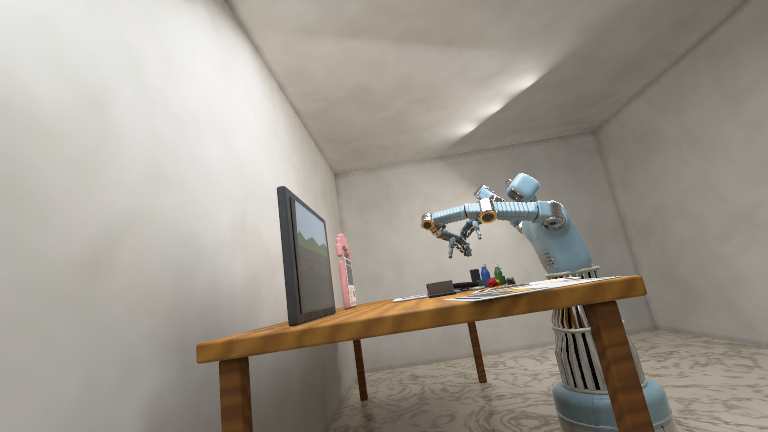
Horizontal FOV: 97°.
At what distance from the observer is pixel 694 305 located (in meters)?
3.161

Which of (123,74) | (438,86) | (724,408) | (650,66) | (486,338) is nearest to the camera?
(123,74)

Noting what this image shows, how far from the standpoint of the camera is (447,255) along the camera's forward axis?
401.1cm

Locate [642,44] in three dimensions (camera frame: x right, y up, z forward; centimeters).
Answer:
(198.6, 131.8, 263.7)

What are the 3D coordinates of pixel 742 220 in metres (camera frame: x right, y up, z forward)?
(2.713, -0.034, 2.597)

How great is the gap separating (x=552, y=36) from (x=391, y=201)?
2363 millimetres

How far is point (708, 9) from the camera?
2359 millimetres

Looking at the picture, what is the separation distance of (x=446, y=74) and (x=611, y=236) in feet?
9.272

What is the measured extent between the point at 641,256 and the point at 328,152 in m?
3.589

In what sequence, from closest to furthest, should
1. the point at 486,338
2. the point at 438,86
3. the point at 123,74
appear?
the point at 123,74
the point at 438,86
the point at 486,338

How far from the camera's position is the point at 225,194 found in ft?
4.614

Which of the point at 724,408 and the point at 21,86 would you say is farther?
the point at 724,408

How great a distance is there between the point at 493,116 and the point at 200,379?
326.4 centimetres

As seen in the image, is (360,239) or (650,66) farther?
(360,239)

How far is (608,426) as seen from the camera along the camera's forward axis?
4.725ft

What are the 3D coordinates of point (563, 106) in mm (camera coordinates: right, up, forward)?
(1807, 1102, 3455)

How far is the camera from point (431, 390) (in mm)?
2788

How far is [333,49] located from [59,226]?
1.871 m

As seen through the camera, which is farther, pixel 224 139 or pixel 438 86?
pixel 438 86

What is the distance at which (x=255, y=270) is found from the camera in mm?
1573

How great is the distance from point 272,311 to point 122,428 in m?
0.932

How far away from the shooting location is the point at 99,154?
81.7 centimetres

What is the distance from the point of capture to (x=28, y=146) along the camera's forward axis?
2.155 ft
